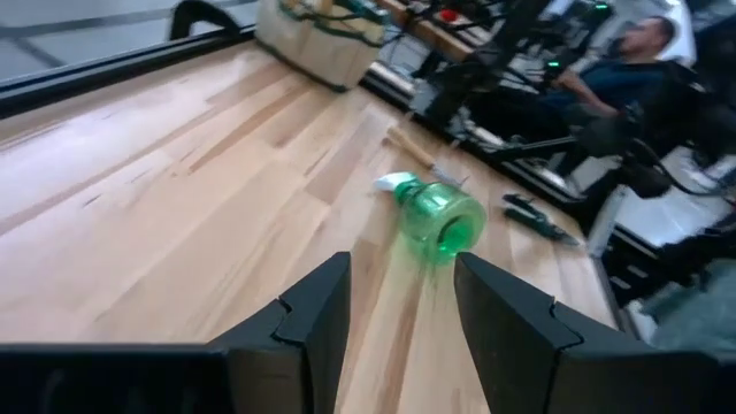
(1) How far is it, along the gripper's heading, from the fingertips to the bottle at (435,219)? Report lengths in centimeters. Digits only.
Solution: 27.8
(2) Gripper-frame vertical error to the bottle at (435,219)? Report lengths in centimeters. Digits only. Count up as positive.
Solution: -9.0
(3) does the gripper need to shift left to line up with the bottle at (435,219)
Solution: no
